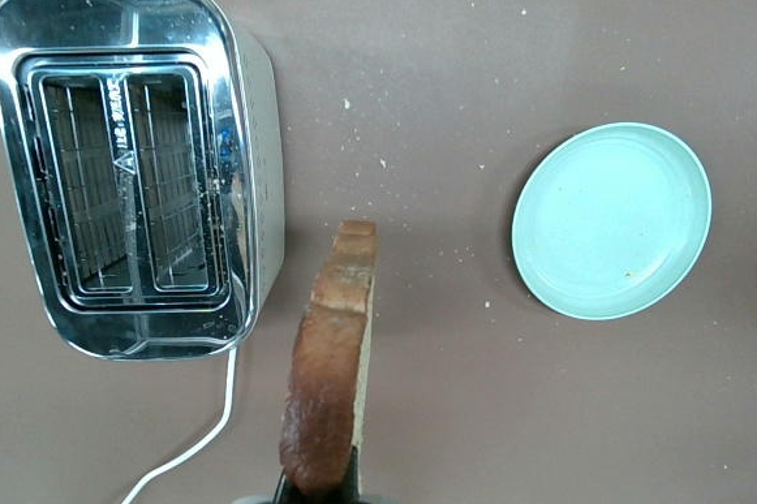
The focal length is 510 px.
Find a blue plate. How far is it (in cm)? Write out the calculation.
Pixel: (614, 211)
Edges: (536, 296), (686, 146)
Apparent size = √((686 - 536)² + (296 - 146)²) = 212 px
True size ≈ 20.0 cm
Depth = focal length · true size / apparent size = 510 · 20.0 / 212 = 48.1 cm
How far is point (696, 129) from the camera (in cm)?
49.4
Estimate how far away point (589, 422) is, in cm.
59.2
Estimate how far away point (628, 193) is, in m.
0.507
